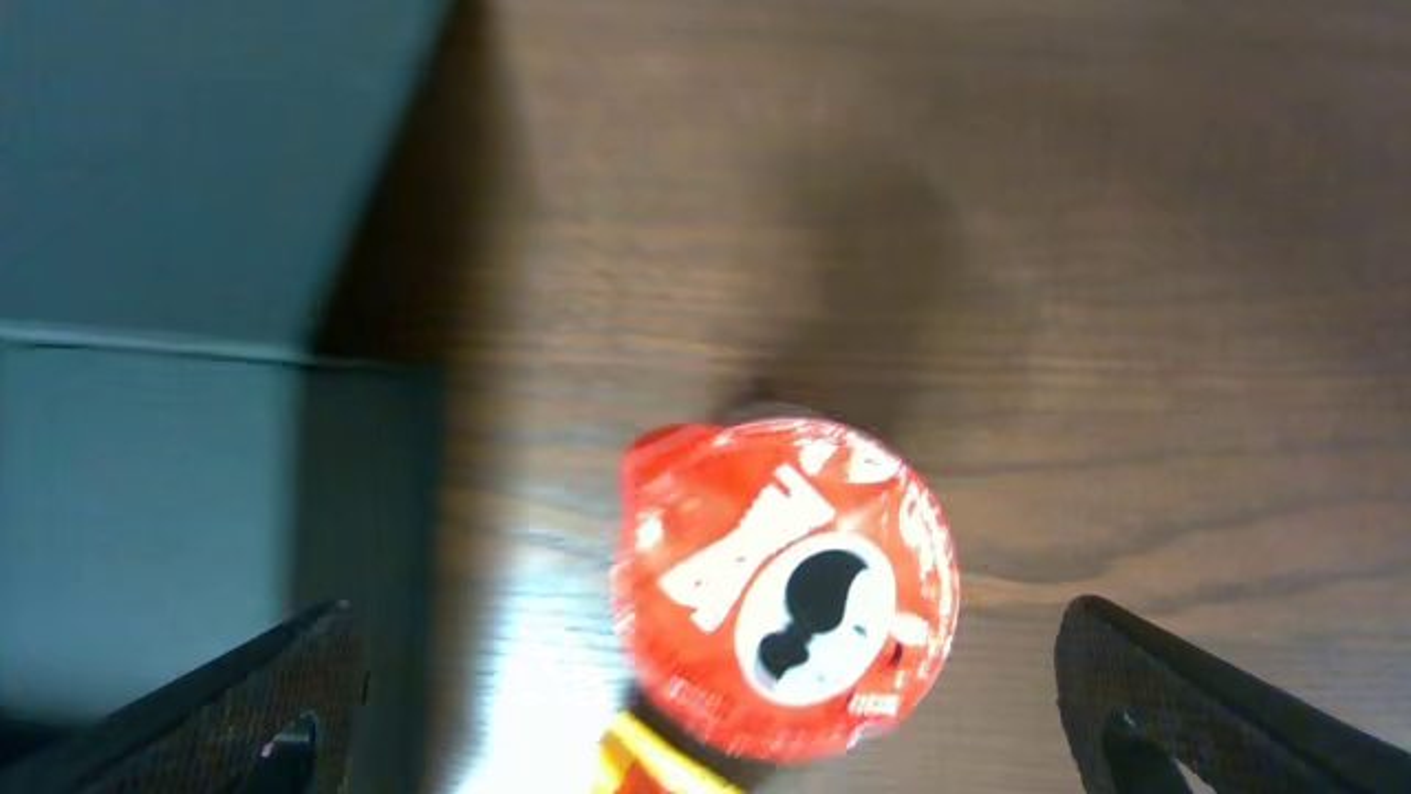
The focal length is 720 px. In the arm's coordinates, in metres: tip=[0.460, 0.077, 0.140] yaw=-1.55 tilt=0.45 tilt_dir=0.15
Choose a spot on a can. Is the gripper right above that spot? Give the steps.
Can: pixel (792, 583)
Where the gripper would land: (715, 568)
Error right in the image ≈ 0.016 m
Error up in the image ≈ -0.002 m
Image right, in the arm's axes = (cos(yaw), sin(yaw)) = (cos(-1.55), sin(-1.55)) = (0.021, -1.000)
Image up, in the arm's axes = (-sin(yaw), cos(yaw)) = (1.000, 0.021)
Move = error right × image right + error up × image up = 0.016 × (0.021, -1.000) + (-0.002) × (1.000, 0.021) = (-0.002, -0.016) m
Target = tip + move = (0.460, 0.077) + (-0.002, -0.016) = (0.458, 0.061) m
Length of the move = √((-0.002)² + (-0.016)²) = 0.016 m
Lined up (within 0.02 m)? 0.016 < 0.02, so yes
